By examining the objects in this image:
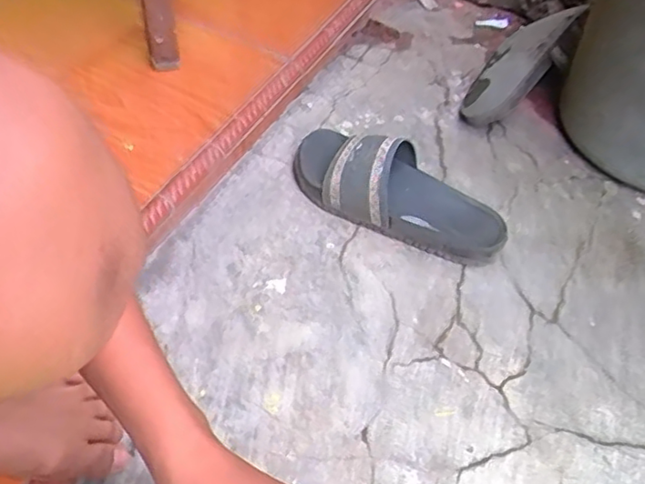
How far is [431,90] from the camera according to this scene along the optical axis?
3.083 feet

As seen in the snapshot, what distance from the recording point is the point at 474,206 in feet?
2.48

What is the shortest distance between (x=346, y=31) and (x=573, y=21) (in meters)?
0.35

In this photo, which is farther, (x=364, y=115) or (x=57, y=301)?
(x=364, y=115)

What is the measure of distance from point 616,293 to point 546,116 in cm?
29.6

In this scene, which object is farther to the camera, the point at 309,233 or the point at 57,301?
the point at 309,233

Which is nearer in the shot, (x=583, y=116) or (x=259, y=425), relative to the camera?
(x=259, y=425)

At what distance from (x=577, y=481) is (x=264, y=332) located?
0.33 meters

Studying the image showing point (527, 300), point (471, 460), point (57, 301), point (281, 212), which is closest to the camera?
point (57, 301)

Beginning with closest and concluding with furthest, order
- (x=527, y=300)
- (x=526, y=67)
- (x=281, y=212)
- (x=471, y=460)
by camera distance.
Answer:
(x=471, y=460) → (x=527, y=300) → (x=281, y=212) → (x=526, y=67)

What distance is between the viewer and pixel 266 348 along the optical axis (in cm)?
65.1

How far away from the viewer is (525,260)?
2.393 feet

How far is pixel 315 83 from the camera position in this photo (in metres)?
0.97

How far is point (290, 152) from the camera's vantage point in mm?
833

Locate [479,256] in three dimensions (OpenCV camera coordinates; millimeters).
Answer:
(175, 16, 718)

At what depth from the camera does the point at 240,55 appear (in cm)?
102.5

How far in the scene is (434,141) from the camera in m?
0.86

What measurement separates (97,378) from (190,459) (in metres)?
0.07

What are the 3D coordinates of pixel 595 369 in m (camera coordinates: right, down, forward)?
(0.276, 0.130, 0.653)

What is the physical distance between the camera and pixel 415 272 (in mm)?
723

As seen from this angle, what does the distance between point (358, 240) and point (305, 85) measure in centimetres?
29.7

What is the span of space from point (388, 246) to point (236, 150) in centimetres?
23.0

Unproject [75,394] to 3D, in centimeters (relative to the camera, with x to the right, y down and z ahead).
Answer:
(-20.4, 12.6, 53.0)
